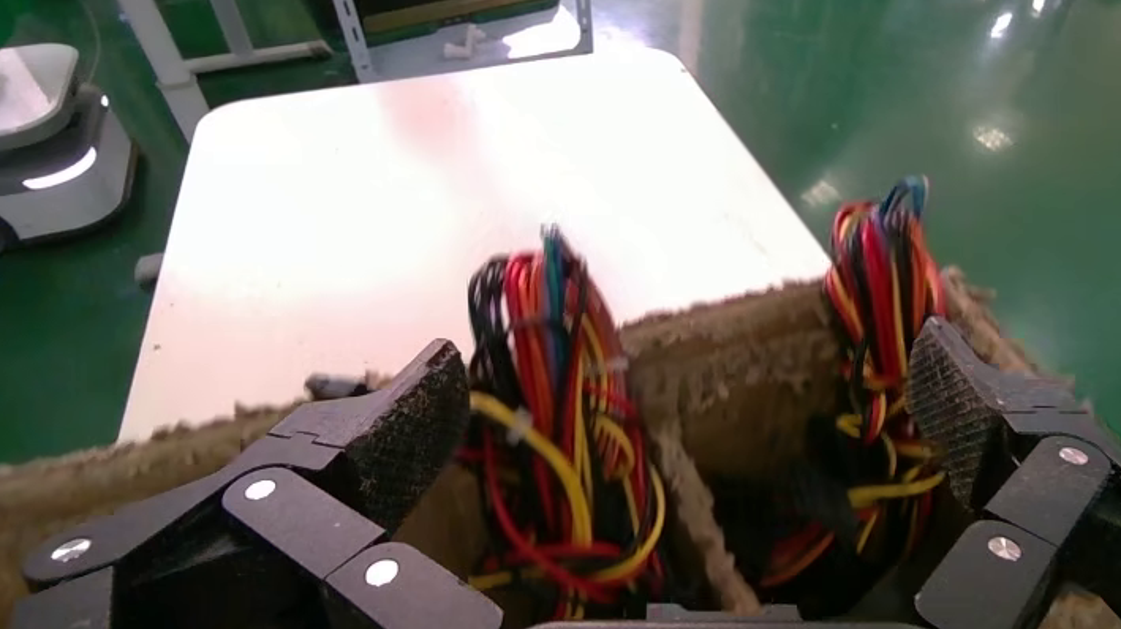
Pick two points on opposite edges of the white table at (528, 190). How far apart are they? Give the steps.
Real size ≈ 59.6 cm
Edge pixels: (161, 274), (743, 142)
Apparent size = √((743 - 161)² + (274 - 142)²) = 597 px
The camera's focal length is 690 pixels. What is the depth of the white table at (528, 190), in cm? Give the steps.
Depth = focal length · real size / apparent size = 690 · 59.6 / 597 = 68.9 cm
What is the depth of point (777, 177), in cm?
188.0
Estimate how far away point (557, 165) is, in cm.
74.6
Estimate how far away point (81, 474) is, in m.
0.167
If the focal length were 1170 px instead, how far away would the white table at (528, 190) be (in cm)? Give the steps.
Depth = focal length · real size / apparent size = 1170 · 59.6 / 597 = 116.8 cm
